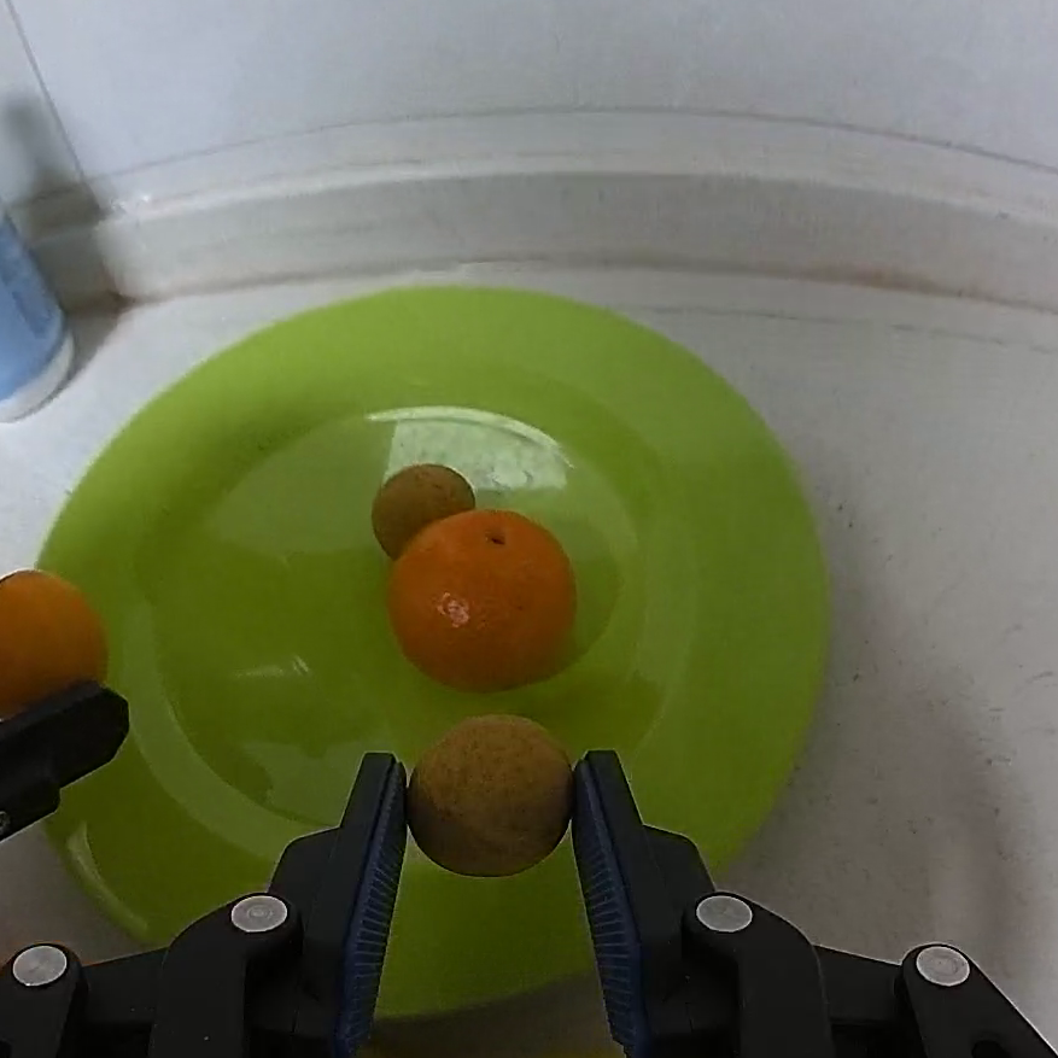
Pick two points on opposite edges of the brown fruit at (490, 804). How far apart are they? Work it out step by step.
Real size ~ 2.6 cm
Edge pixels: (490, 714), (490, 877)
Size in pixels = 877 - 714 = 163 px
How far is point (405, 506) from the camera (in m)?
0.185
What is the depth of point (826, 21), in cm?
18.5
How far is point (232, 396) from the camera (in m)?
0.233
